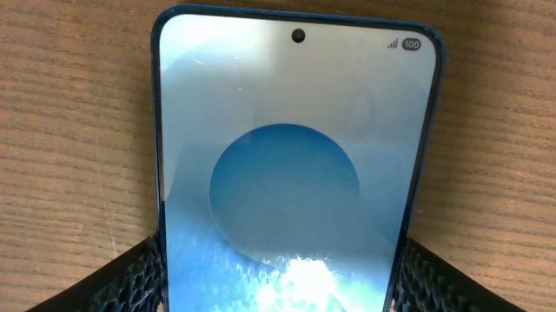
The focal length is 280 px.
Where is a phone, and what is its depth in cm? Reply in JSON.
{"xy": [296, 92], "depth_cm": 7.2}
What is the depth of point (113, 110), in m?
0.084
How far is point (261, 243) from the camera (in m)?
0.084
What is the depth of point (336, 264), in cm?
8.6
